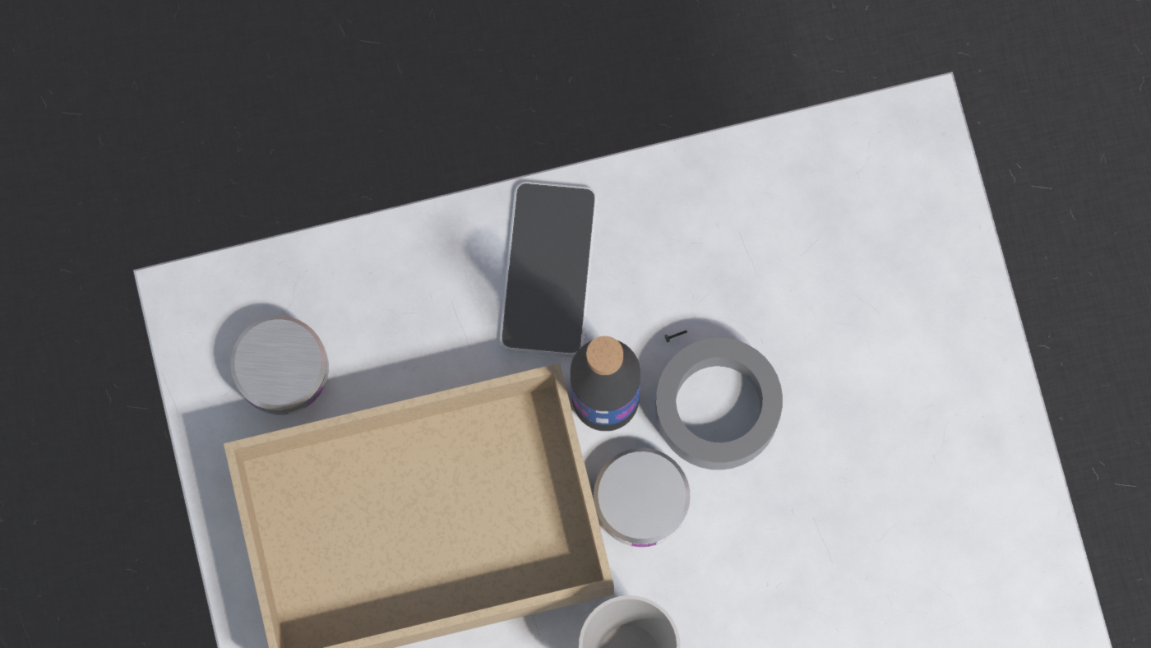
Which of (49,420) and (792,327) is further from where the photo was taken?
(49,420)

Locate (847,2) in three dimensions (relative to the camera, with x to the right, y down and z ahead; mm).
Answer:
(320, -378, 3637)

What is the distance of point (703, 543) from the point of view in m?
2.732

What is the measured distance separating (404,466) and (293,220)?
0.905 m

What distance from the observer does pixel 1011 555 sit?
2727 mm

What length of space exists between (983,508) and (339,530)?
0.571 metres

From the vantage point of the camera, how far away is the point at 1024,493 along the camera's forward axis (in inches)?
107.74

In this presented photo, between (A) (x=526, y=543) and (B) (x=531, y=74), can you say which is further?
(B) (x=531, y=74)

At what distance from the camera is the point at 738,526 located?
8.971ft

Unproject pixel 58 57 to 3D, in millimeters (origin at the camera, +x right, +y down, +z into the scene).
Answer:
(-609, -313, 3636)

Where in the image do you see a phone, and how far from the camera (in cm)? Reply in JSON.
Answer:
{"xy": [548, 269], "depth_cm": 277.0}

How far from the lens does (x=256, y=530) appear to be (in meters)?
2.715

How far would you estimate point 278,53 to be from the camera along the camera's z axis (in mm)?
3634

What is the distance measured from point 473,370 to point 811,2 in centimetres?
103.8

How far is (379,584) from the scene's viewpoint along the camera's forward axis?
2726mm

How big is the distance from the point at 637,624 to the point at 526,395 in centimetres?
22.7

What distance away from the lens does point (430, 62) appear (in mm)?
3630
